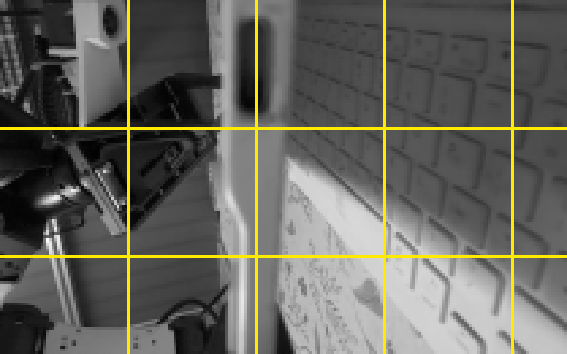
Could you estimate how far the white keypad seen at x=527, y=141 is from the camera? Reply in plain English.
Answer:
Estimated at 9.7 centimetres.
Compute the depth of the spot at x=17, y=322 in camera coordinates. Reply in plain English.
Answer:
I'd estimate 46.4 centimetres.
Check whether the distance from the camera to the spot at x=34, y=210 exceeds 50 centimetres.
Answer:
Nope.
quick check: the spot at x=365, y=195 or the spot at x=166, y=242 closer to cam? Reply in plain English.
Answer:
The spot at x=365, y=195 is in front.
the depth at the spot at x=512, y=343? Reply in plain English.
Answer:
That's 11.4 centimetres.
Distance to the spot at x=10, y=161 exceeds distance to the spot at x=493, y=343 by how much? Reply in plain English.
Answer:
The gap is 11.3 centimetres.
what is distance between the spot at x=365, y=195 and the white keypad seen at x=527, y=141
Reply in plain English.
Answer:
About 8.6 centimetres.
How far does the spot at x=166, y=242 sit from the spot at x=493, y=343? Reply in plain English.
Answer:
They're about 84.5 centimetres apart.
